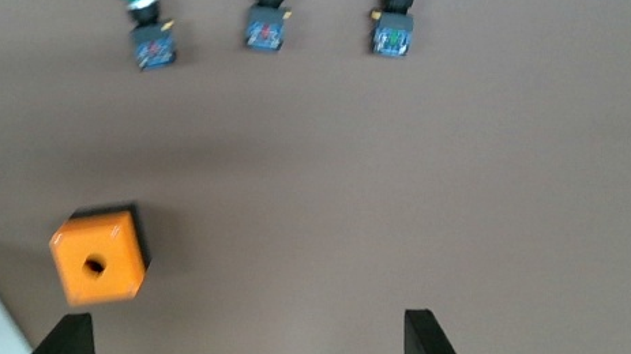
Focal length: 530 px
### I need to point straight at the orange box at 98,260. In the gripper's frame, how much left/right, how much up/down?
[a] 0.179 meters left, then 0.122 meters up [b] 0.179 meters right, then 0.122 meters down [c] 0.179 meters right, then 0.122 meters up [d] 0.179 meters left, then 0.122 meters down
d

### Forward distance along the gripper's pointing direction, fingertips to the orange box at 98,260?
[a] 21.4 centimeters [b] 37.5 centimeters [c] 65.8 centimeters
b

